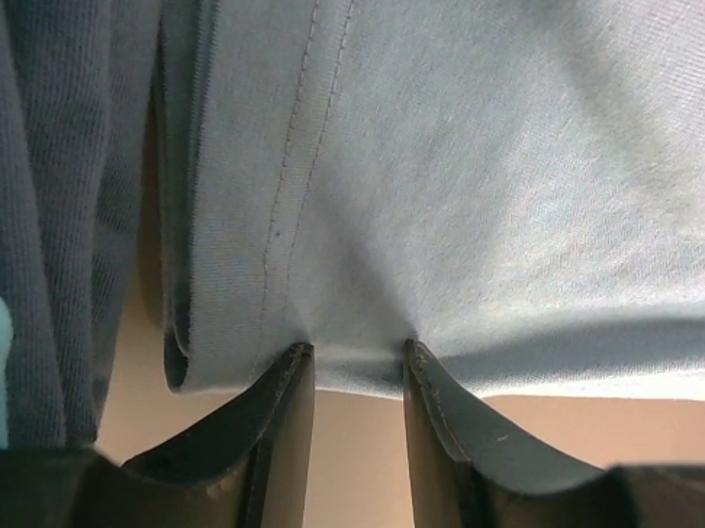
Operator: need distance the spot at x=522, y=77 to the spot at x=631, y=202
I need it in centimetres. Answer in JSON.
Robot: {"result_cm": 3.9}
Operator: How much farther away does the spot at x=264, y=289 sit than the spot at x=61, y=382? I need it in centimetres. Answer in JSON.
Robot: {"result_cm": 3.9}
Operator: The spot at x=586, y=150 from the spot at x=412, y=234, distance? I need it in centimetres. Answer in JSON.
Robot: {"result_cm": 4.0}
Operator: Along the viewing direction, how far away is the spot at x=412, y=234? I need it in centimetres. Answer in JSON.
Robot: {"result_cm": 12.9}
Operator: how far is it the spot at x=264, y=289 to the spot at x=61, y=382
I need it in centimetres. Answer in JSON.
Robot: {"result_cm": 5.0}
